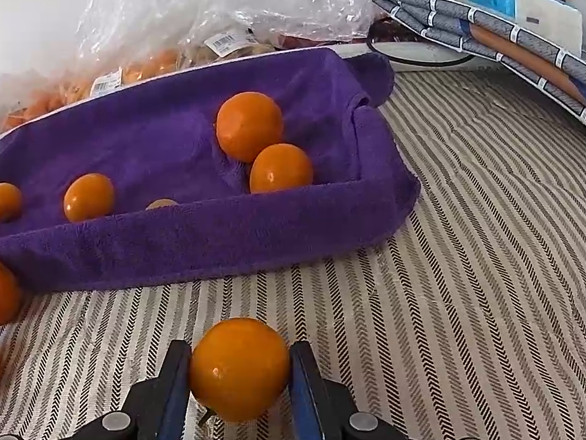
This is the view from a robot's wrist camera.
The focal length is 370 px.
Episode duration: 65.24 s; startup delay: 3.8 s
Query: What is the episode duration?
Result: The episode duration is 65.24 s.
Query: Can I get the width of the tangerine at [239, 369]? (in cm) Answer in JSON.
Result: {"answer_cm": 3.0}
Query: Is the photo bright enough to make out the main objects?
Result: Yes, the lighting is bright enough to see the main objects clearly.
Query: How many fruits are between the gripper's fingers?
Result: There is one fruit between the gripper's fingers.
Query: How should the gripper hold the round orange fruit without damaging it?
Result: It should hold the fruit around its sides with gentle, even pressure so the skin isn't bruised or torn.
